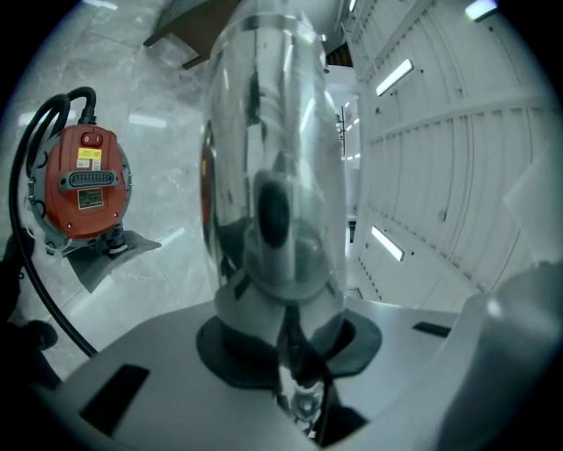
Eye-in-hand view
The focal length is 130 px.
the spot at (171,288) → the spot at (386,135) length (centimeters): 405
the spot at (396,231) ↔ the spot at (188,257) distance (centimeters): 328
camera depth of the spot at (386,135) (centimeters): 210
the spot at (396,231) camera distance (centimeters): 222
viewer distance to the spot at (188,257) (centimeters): 90
